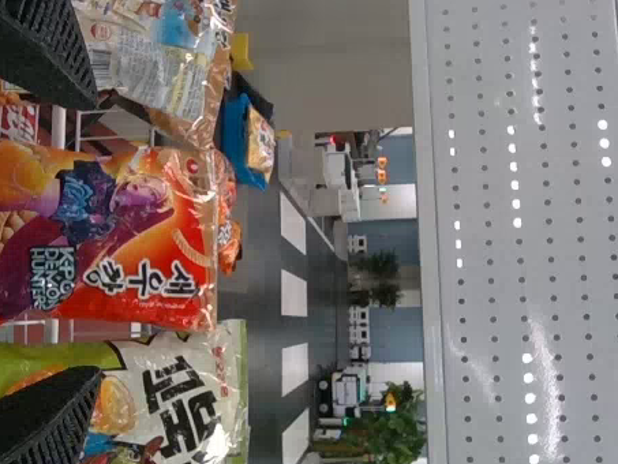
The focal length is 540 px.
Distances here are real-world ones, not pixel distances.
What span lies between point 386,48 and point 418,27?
1410mm

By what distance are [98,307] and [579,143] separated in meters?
0.413

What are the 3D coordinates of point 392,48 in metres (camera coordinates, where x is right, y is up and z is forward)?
(0.279, 0.618, 1.807)

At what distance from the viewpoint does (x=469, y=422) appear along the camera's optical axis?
0.434 metres

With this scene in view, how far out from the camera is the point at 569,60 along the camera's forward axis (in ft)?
1.506

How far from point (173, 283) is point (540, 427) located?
31.7 centimetres

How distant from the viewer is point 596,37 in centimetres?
45.9

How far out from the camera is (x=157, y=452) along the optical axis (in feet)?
1.357

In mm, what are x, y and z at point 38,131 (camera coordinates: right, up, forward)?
(-256, 96, 508)

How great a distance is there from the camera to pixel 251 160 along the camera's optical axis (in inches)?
65.03

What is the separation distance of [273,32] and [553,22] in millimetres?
1486

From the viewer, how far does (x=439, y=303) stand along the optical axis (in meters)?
0.449

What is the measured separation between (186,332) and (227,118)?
125.9cm

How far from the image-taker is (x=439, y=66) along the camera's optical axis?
0.472 metres

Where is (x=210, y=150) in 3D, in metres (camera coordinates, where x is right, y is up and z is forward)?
(-0.090, 0.075, 0.496)

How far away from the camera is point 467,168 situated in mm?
459

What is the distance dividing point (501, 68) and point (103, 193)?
1.138 ft

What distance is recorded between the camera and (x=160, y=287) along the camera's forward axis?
16.88 inches
